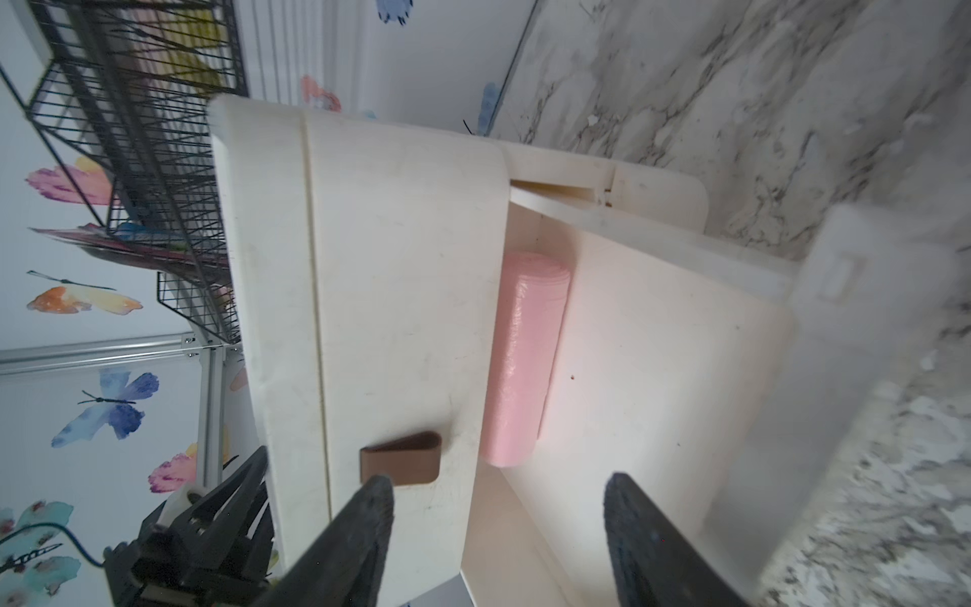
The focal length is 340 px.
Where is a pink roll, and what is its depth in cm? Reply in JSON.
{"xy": [534, 283], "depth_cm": 19.1}
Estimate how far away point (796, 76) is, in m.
0.18
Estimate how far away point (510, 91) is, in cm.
40.3
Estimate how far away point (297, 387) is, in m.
0.13
